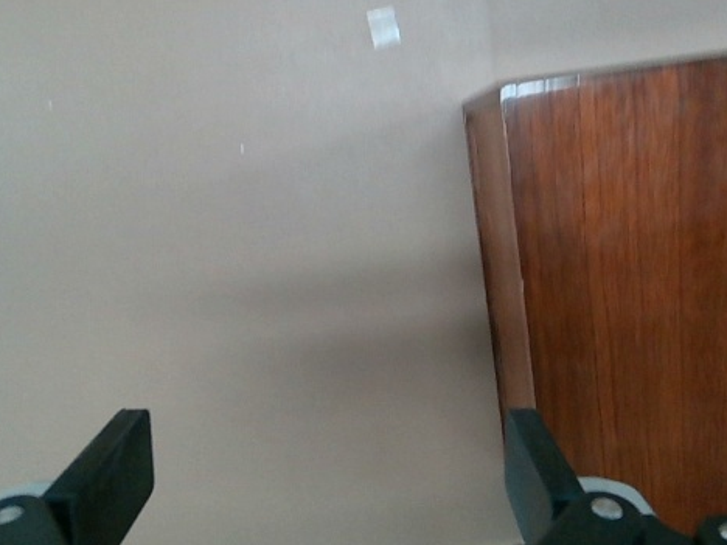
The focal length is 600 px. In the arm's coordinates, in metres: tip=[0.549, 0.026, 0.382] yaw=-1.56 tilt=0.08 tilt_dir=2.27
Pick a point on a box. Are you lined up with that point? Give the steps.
Box: at (671, 289)
Where the gripper would land: (381, 213)
Offset right in the image: about 0.169 m
Offset up in the image: about -0.013 m
Image right, in the arm's axes = (cos(yaw), sin(yaw)) = (cos(-1.56), sin(-1.56)) = (0.011, -1.000)
Image up, in the arm's axes = (-sin(yaw), cos(yaw)) = (1.000, 0.011)
Move = offset right * image right + offset up * image up = 0.169 * (0.011, -1.000) + (-0.013) * (1.000, 0.011) = (-0.011, -0.169) m
Target = tip + move = (0.549, 0.026) + (-0.011, -0.169) = (0.538, -0.143) m
Distance to move = sqrt((-0.011)^2 + (-0.169)^2) = 0.169 m
Lined up (within 0.02 m)? 0.169 >= 0.02, so no
